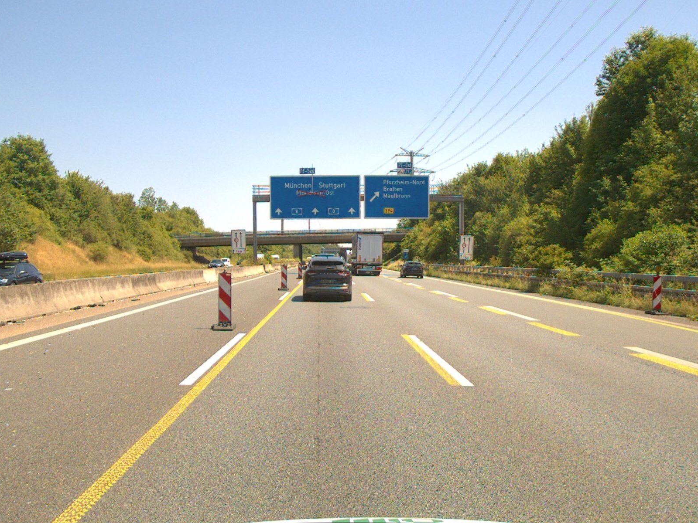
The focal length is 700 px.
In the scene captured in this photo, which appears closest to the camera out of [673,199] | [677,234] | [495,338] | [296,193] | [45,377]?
[45,377]

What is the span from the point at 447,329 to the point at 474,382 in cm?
694

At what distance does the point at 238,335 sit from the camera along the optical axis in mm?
14087

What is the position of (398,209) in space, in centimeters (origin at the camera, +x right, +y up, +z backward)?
(514, 507, -7264)

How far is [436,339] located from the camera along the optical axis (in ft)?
45.5

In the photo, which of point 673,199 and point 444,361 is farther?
point 673,199

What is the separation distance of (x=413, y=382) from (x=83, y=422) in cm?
399

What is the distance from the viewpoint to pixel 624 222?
35013 mm

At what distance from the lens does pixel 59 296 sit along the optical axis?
19.6 m

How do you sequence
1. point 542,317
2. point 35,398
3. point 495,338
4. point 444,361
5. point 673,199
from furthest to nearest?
1. point 673,199
2. point 542,317
3. point 495,338
4. point 444,361
5. point 35,398

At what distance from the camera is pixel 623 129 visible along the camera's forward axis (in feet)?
145

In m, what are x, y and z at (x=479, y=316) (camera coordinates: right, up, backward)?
(3.65, -1.47, -19.72)

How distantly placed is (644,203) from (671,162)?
227cm

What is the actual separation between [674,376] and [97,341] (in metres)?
9.58

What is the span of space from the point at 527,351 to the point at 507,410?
5.20 meters

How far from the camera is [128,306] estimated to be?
2189cm

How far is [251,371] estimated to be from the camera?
31.7ft

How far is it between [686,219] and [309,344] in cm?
2203

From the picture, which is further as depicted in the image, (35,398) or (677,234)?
(677,234)

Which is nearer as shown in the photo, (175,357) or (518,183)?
(175,357)

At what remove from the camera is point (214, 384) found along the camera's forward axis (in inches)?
341

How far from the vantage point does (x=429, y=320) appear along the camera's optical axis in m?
18.3

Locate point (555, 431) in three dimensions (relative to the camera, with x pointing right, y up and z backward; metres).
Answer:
(1.91, -1.50, -6.54)
